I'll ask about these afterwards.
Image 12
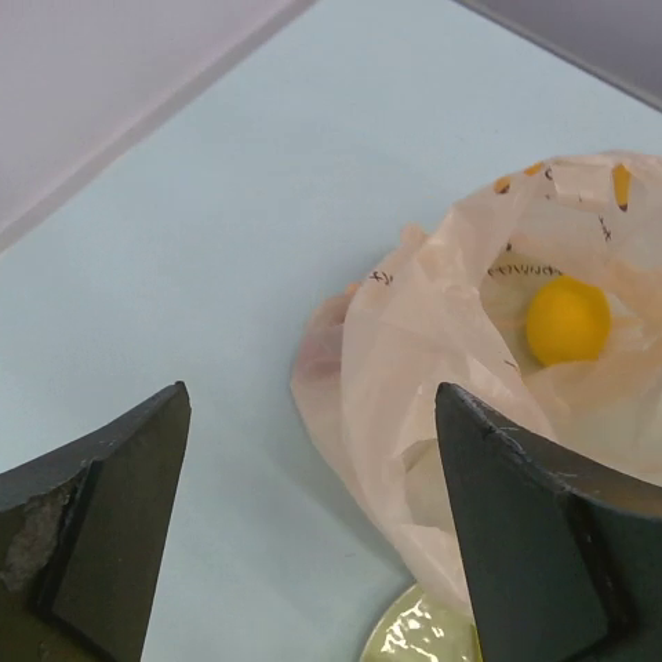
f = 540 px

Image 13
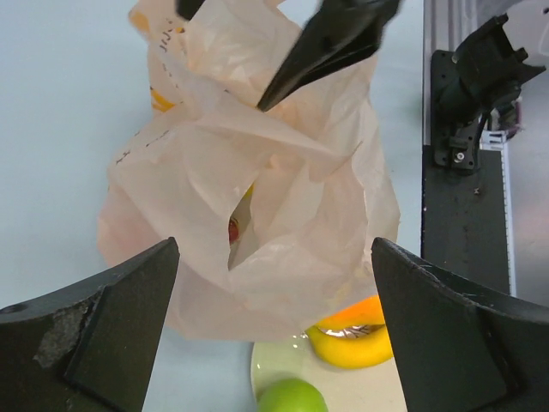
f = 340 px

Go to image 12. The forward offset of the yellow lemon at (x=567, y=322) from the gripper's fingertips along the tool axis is 19.9 centimetres.
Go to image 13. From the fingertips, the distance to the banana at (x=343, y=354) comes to 28.6 centimetres.
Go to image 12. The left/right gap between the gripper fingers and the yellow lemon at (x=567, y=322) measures 20.9 centimetres right.
